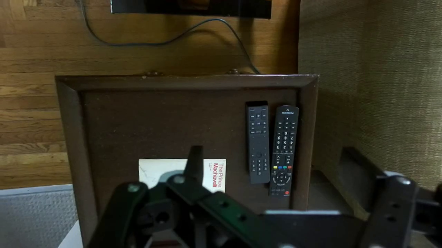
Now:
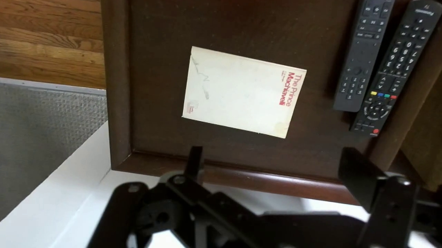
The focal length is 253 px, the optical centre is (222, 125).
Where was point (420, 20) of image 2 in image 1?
[287, 118]
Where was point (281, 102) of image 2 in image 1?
[214, 185]
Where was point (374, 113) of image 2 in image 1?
[281, 180]
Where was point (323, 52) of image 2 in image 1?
[234, 145]
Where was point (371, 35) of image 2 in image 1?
[260, 131]
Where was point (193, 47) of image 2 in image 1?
[140, 160]
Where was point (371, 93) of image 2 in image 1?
[273, 167]
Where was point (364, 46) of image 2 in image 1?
[258, 138]
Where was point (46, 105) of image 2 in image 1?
[18, 210]
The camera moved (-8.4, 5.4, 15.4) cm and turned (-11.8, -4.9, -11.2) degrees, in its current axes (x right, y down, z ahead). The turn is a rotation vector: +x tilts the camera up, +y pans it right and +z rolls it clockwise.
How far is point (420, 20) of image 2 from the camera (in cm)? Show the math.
Same point in image 1: (287, 118)
Lens distortion: small
With the camera's turn undone = (287, 118) rotated by (11.8, 4.9, 11.2) degrees = (318, 80)
Parallax in x = 318 - 420 = -102 px
Pixels from centre = 318 - 222 = 96 px
Depth = (focal length · move right - pixels from centre · move ahead) / parallax = (253 · (-8.4) - 96 · 15.4) / (-102) = (-2125.2 - 1478.4) / (-102) = -3603.6 / (-102) = 35.3 cm
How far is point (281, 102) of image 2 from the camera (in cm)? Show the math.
Same point in image 1: (214, 185)
Lens distortion: small
With the camera's turn undone = (214, 185) rotated by (11.8, 4.9, 11.2) degrees = (229, 132)
Parallax in x = 229 - 281 = -52 px
Pixels from centre = 229 - 222 = 7 px
Depth = (focal length · move right - pixels from centre · move ahead) / parallax = (253 · (-8.4) - 7 · 15.4) / (-52) = (-2125.2 - 107.8) / (-52) = -2233 / (-52) = 42.9 cm
